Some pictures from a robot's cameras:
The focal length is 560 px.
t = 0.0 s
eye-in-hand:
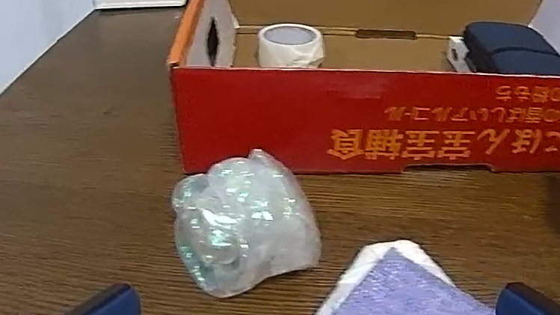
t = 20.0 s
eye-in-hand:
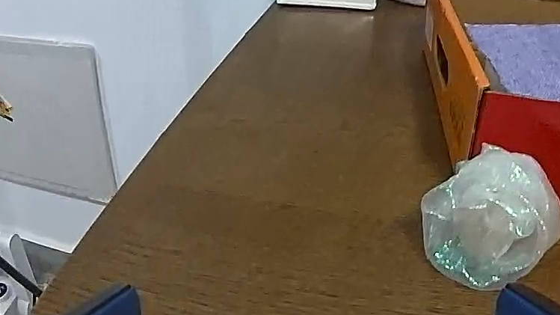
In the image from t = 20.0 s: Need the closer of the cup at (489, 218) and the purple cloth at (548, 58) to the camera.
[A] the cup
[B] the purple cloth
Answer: A
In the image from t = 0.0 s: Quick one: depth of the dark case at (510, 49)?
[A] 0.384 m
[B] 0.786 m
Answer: A
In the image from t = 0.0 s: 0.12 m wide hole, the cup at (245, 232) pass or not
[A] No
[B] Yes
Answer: B
